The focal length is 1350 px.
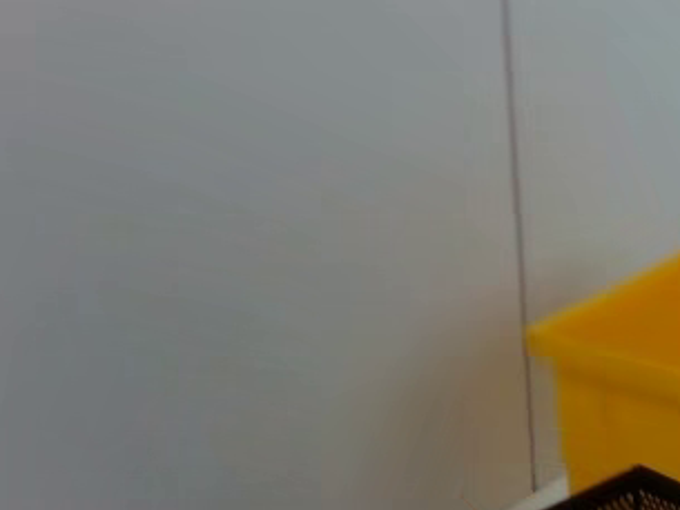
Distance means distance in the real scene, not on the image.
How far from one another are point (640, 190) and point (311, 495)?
0.774ft

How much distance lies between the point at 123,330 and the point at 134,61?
91mm

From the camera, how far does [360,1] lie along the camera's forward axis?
0.516 m

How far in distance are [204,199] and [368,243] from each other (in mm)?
87

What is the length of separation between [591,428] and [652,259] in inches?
7.07

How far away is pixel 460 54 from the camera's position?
1.836ft

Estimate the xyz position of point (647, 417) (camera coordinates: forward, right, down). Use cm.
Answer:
(49.7, 11.2, 6.0)

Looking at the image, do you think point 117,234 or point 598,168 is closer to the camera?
point 117,234

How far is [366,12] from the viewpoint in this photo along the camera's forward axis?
0.520 m

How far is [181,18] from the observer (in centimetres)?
46.0

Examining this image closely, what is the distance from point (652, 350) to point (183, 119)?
0.224m

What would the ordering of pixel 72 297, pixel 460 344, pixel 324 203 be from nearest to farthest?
1. pixel 72 297
2. pixel 324 203
3. pixel 460 344

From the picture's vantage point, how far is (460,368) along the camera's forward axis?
593mm

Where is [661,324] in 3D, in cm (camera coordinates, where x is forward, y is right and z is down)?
(56.7, 13.3, 2.9)

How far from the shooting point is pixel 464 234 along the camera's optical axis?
58.0 cm

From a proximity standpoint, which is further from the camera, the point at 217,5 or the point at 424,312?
the point at 424,312

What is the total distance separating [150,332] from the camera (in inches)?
18.60

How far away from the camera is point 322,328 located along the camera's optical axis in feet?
1.740

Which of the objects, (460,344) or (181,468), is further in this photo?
(460,344)

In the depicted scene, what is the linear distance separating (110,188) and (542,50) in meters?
0.229

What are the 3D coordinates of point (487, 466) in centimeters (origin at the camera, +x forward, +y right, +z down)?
(61.7, 6.7, 9.7)

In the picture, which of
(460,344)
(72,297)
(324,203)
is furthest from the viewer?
(460,344)

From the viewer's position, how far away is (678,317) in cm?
57.6
